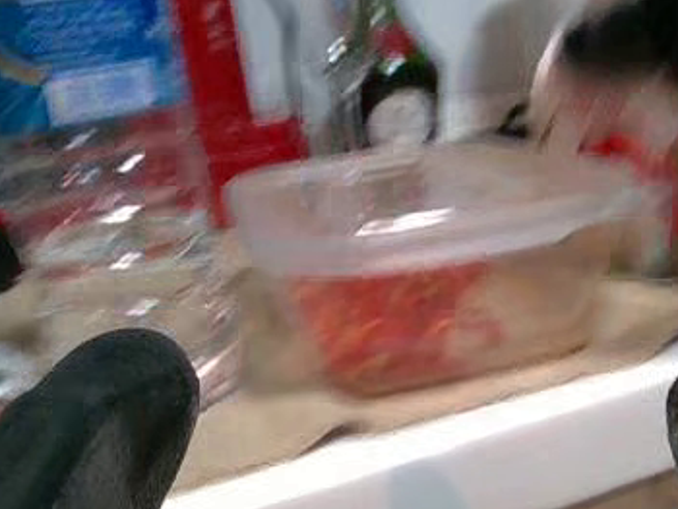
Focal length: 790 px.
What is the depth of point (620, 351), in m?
0.27
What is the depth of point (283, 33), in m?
0.66
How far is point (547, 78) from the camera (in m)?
0.33
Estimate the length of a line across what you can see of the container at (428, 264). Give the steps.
Actual size: about 11.5 cm
Endpoints: (273, 289), (621, 234)
Size in the image = sqrt((621 - 273)^2 + (289 - 234)^2) = 352 px
